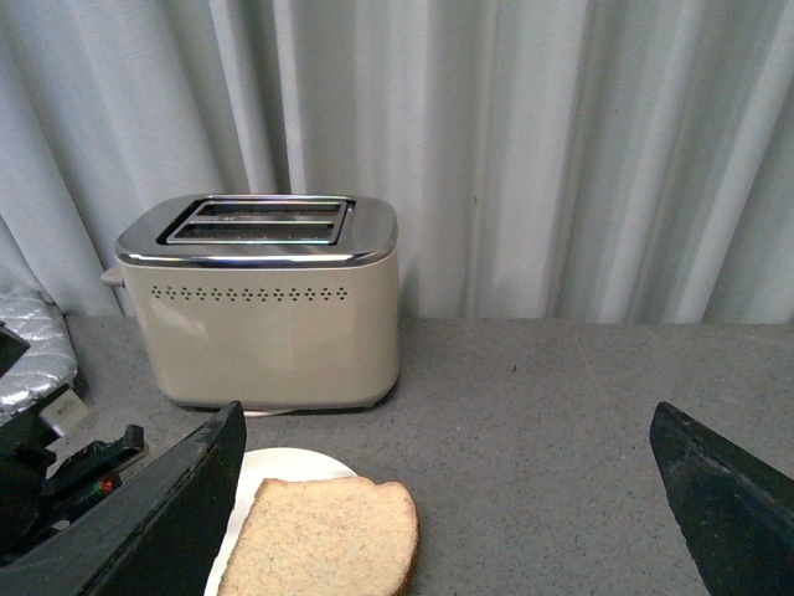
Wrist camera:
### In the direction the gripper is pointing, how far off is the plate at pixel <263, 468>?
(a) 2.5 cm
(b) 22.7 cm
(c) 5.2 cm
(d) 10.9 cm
(b) 22.7 cm

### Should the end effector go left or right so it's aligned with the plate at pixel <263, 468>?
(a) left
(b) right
(a) left

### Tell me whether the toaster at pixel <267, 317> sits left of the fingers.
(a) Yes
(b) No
(a) Yes

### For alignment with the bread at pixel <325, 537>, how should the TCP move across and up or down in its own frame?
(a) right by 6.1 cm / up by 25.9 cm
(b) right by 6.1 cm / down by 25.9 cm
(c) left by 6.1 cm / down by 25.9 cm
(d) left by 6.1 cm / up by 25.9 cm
(c) left by 6.1 cm / down by 25.9 cm

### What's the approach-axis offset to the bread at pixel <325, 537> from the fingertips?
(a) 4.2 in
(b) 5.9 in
(b) 5.9 in

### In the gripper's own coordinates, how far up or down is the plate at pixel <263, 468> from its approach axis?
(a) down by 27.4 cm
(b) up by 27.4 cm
(a) down by 27.4 cm

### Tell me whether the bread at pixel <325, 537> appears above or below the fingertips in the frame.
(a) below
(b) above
(a) below

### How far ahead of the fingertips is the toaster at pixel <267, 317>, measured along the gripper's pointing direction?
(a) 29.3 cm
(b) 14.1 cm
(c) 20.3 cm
(a) 29.3 cm

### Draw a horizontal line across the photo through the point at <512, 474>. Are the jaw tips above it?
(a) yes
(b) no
(a) yes

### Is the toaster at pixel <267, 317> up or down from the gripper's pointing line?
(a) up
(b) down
(b) down

